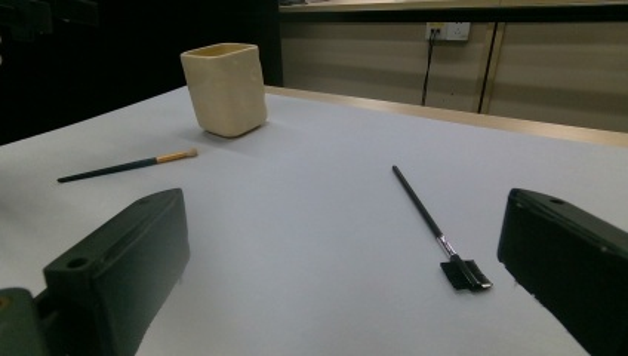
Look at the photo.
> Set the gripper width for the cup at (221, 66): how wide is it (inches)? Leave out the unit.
3.9
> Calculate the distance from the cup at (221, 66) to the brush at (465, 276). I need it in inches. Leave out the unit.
13.5
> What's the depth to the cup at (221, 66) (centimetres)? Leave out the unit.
39.0
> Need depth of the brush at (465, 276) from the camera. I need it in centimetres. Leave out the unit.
21.2
